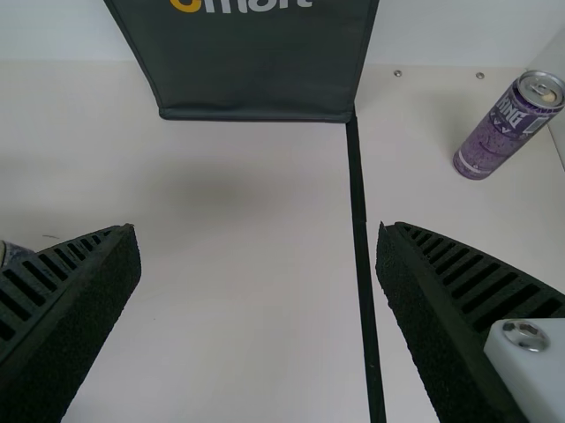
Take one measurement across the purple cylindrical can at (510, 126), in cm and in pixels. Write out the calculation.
Real span ≈ 5.7 cm
Endpoints: (493, 107), (525, 142)
Span in the image = √((525 - 493)² + (142 - 107)²) = 47 px
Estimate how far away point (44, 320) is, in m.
0.07
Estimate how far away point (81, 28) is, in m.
0.54
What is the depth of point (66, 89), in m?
0.56
